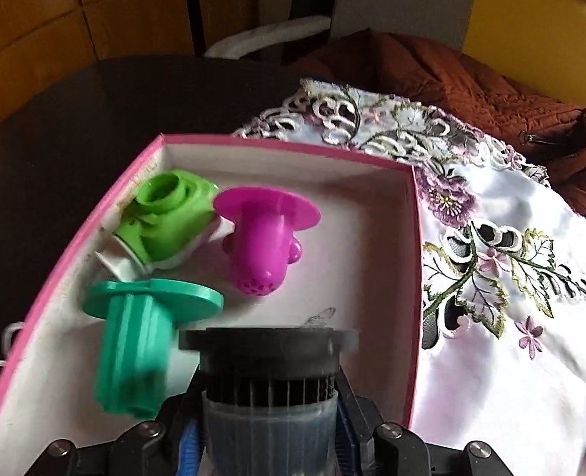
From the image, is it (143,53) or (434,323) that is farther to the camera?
(143,53)

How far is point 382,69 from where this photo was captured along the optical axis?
0.508 meters

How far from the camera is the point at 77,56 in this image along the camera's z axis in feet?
2.004

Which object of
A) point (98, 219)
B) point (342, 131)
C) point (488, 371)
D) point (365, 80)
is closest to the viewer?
point (488, 371)

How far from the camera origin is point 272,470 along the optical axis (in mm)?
65

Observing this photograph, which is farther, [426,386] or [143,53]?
[143,53]

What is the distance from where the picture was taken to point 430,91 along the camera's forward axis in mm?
444

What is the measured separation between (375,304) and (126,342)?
0.403ft

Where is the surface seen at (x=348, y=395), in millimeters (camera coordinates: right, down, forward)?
(18, 48, 87)

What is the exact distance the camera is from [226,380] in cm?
7.6

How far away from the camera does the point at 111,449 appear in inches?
2.22

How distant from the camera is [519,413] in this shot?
12.0cm

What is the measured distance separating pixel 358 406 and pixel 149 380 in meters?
0.082

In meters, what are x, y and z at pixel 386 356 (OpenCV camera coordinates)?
(0.046, 0.055, 0.137)

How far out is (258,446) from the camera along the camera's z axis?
0.219 ft

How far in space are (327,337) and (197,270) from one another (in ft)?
0.355

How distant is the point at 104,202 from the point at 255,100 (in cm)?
20.7
